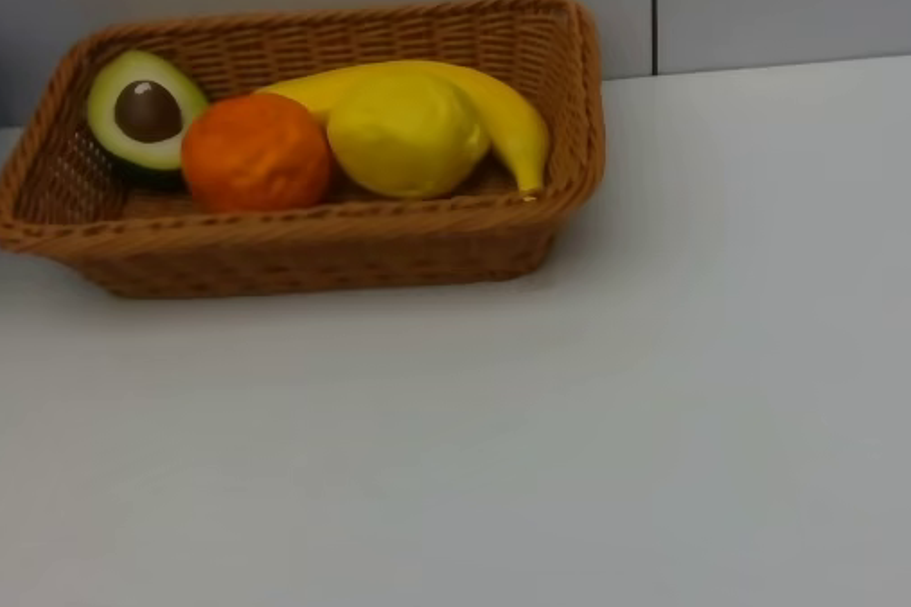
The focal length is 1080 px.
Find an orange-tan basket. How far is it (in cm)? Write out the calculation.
Position in the image: (324, 248)
Edge pixels: (0, 175), (604, 130)
Size in pixels = √((604 - 0)² + (175 - 130)²) = 606 px
Real size ≈ 29.7 cm
Distance from the camera = focal length × real size / size in pixels = 1080 × 29.7 / 606 = 52.9 cm
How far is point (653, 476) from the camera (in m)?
0.46
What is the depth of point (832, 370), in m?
0.50
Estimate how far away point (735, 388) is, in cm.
49.3
